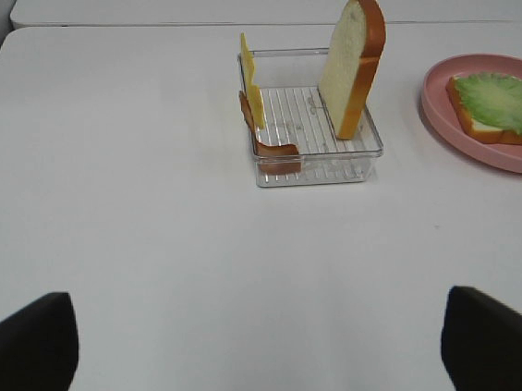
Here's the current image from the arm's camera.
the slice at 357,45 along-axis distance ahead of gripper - 15 in
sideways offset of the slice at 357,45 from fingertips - 4 in to the right
